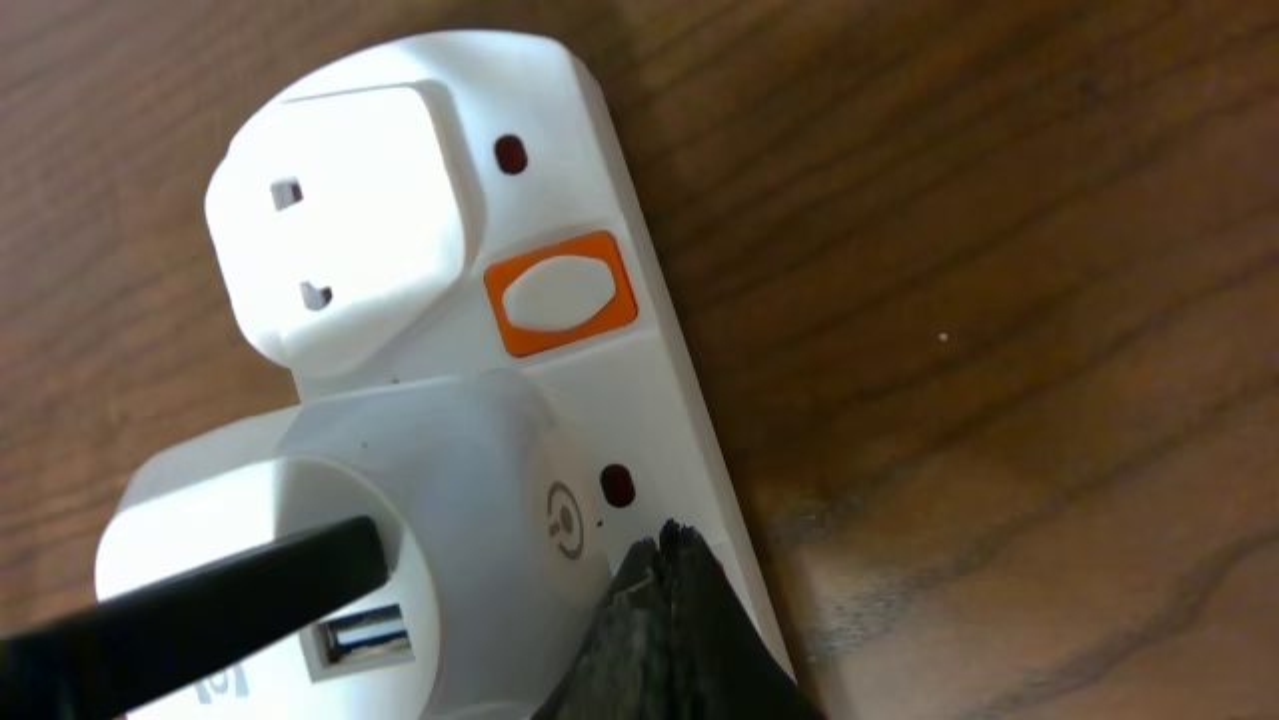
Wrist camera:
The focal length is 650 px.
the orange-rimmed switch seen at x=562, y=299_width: 0.8 in.
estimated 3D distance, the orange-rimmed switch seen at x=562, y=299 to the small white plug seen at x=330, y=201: 1.7 in.
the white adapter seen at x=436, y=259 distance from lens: 4.0 in.
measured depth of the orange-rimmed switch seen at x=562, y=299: 4.0 in.
